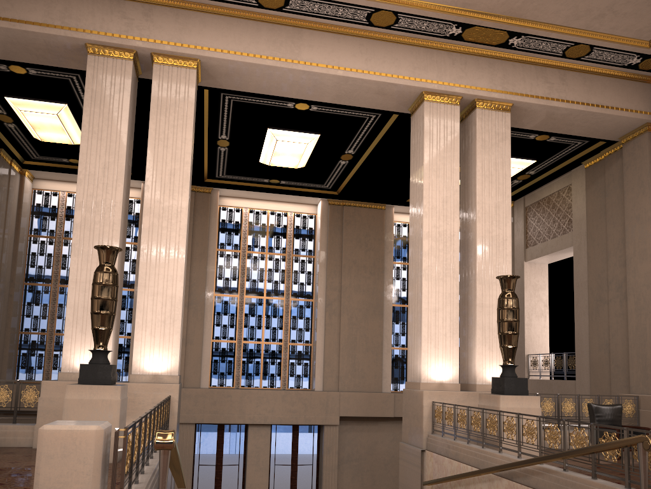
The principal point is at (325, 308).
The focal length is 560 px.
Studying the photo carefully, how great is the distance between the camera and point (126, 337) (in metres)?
15.7

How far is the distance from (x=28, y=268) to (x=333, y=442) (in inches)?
381

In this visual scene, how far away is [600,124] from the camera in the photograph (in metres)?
11.3

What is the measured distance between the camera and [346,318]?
53.9ft

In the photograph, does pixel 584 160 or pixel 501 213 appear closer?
pixel 501 213

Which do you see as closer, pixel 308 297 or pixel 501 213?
pixel 501 213

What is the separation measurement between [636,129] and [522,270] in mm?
5059

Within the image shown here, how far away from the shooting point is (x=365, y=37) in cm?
993

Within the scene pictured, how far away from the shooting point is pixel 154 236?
8.97 metres

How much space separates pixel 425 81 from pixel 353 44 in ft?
4.71

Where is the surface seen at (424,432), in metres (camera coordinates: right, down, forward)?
(1.64, 2.03, 9.26)

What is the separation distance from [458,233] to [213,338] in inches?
339

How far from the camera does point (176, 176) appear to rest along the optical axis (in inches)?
360

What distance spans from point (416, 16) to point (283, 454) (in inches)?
448

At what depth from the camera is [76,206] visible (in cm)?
876

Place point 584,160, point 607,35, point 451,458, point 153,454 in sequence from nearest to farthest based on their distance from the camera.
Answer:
point 153,454 → point 451,458 → point 607,35 → point 584,160

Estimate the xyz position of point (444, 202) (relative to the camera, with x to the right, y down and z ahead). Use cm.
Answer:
(215, -192, 1010)

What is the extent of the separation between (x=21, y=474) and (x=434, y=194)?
25.1 feet

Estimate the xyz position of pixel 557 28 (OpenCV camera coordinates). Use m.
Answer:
(4.05, -4.88, 9.76)

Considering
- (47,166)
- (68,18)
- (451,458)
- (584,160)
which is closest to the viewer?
(451,458)

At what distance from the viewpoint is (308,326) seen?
16828 millimetres

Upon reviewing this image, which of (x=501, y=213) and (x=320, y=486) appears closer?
(x=501, y=213)

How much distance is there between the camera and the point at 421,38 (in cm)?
1009
